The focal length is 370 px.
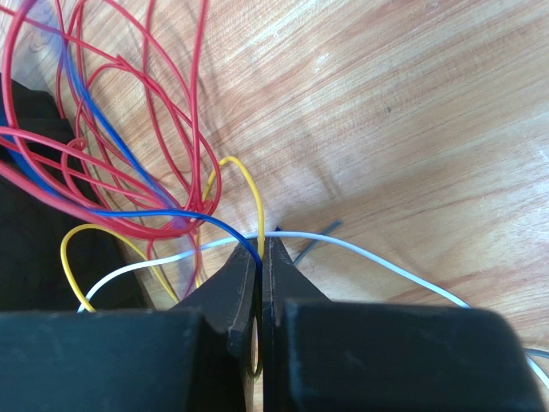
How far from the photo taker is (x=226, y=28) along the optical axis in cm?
14.7

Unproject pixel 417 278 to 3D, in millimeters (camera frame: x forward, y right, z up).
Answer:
(133, 51, -26)

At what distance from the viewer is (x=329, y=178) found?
14.0 centimetres

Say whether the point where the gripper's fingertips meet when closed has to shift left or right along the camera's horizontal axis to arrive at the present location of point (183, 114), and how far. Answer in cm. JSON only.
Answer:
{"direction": "left", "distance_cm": 3.4}

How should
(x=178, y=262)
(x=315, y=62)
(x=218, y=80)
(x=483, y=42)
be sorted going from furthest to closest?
(x=178, y=262) > (x=218, y=80) > (x=315, y=62) > (x=483, y=42)

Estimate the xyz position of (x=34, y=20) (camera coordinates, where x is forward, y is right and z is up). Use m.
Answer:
(0.200, -0.135, 0.104)

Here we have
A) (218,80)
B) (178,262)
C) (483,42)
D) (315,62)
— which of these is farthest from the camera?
(178,262)

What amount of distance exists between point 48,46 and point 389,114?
190 millimetres

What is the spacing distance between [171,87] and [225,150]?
0.039m

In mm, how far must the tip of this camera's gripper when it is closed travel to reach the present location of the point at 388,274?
51

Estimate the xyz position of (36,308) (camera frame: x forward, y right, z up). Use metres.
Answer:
(0.151, -0.101, -0.044)

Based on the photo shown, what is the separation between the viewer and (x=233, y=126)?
6.10 inches

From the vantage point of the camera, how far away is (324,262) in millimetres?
149

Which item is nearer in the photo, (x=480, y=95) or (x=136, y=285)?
(x=480, y=95)

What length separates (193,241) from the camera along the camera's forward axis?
0.548ft

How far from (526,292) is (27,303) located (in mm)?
186

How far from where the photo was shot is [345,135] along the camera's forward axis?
5.27 inches

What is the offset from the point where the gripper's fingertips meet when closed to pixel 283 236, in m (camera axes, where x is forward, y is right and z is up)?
(0.005, 0.011, 0.004)

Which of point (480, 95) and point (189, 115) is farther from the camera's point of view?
point (189, 115)

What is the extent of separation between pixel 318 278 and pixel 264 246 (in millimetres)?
32

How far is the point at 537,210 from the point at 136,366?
0.122 meters

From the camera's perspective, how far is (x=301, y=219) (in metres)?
0.149

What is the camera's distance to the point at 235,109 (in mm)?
153

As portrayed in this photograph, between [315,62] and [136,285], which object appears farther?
[136,285]

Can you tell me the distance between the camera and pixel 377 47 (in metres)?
0.123

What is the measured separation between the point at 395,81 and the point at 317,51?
0.030m

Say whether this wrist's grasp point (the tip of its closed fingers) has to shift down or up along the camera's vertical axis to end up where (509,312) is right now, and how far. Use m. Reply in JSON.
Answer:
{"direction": "down", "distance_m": 0.018}
